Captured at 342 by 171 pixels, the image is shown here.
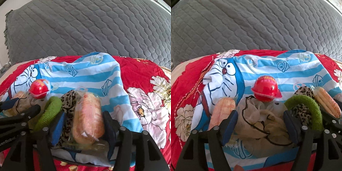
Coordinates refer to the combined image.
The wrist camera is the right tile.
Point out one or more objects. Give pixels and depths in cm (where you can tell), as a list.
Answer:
- leopard-print cloth (303, 90): 14.4 cm
- grey quilted cover (249, 26): 32.8 cm
- red ball capsule (265, 90): 12.9 cm
- green fuzzy ring (311, 106)
- beige drawstring pouch (265, 118): 10.7 cm
- blue-and-white striped cartoon cloth (262, 65): 21.2 cm

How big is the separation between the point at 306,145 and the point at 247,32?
0.450 metres

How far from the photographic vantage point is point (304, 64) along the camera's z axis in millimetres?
193

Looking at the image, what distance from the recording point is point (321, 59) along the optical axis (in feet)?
0.928

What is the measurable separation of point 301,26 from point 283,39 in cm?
15.0

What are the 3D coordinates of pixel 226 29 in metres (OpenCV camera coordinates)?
(-0.157, -0.288, 0.322)

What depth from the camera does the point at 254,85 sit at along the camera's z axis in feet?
0.463

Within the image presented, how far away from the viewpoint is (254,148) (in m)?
0.083

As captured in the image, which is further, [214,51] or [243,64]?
[214,51]

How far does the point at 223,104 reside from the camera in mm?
126

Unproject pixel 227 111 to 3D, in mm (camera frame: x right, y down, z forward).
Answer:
(-45, 40, 115)

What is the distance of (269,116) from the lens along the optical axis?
10.7 cm

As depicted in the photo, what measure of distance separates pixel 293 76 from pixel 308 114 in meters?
0.131

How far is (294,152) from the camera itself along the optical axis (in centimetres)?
6.5

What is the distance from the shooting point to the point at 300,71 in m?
0.204

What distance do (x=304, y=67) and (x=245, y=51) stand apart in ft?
0.830

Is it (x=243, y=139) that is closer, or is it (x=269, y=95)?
(x=243, y=139)

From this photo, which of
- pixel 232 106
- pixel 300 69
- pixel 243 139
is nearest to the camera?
pixel 243 139
